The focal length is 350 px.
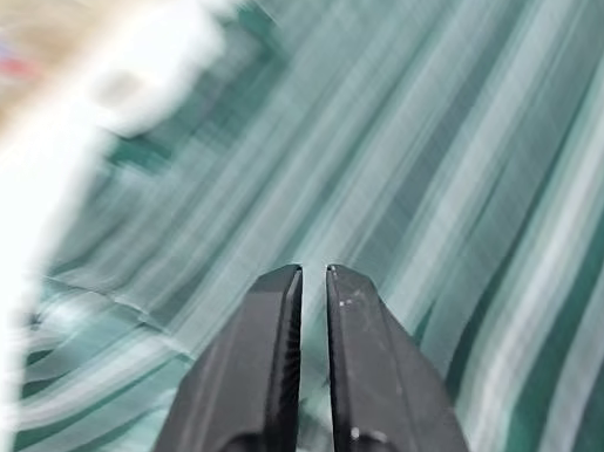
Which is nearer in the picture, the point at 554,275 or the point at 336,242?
the point at 554,275

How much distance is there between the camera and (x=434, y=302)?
13.6 centimetres

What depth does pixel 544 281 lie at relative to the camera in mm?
122

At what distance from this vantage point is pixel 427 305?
13.7 centimetres

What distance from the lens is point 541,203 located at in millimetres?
141

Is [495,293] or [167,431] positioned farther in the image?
[495,293]

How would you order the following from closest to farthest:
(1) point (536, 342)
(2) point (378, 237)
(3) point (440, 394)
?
(3) point (440, 394)
(1) point (536, 342)
(2) point (378, 237)

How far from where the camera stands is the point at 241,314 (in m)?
0.067

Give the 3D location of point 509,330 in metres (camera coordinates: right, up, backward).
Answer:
(0.074, -0.037, -0.119)

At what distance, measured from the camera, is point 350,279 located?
0.253 feet

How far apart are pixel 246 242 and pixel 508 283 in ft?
0.424

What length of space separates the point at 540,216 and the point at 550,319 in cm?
4.4

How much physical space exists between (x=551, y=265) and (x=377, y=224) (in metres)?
0.073

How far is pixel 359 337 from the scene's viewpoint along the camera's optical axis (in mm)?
61

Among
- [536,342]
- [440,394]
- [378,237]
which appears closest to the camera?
[440,394]

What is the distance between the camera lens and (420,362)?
5.8 cm

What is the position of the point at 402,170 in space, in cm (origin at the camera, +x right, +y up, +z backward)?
(5.0, 2.7, -17.6)

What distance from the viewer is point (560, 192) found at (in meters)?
0.143

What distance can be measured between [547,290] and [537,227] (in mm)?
28

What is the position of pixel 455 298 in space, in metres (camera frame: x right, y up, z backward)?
(0.060, -0.028, -0.134)

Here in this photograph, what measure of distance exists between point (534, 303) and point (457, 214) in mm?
47

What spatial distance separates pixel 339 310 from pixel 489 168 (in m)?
0.126

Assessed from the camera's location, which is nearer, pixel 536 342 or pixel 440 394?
pixel 440 394
